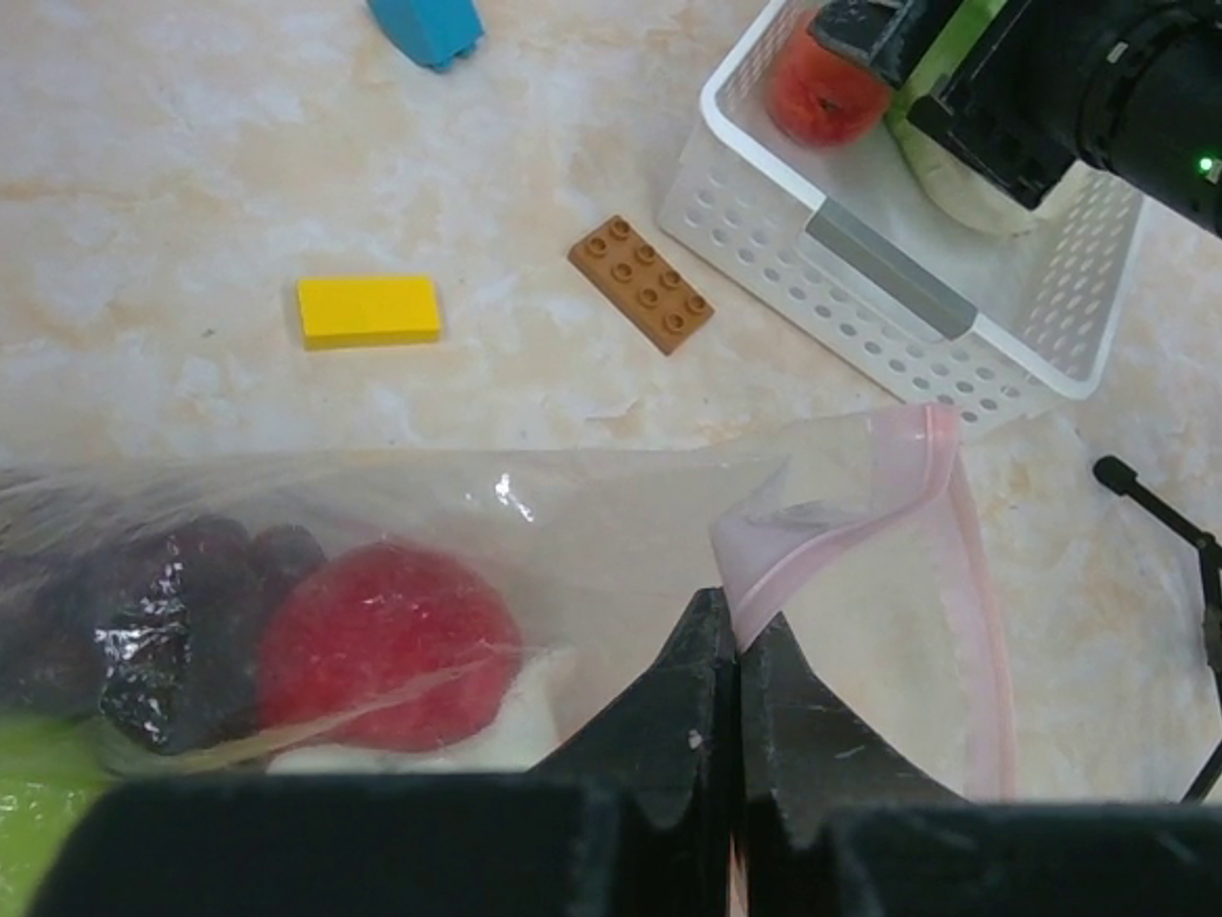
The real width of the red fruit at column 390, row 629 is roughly 7.9 cm.
